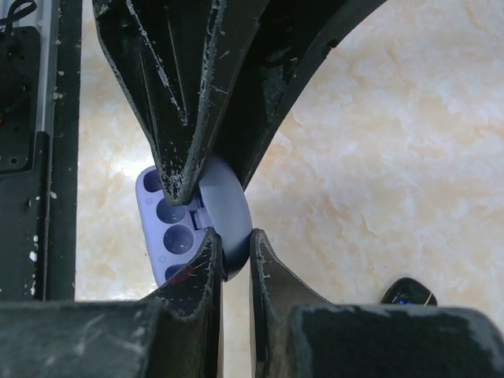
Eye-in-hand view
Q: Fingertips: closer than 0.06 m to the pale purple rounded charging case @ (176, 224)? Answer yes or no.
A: Yes.
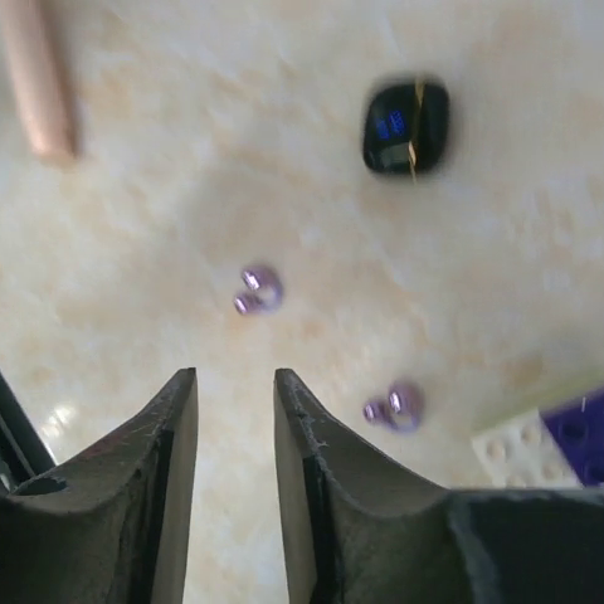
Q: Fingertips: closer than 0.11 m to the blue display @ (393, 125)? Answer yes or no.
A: No.
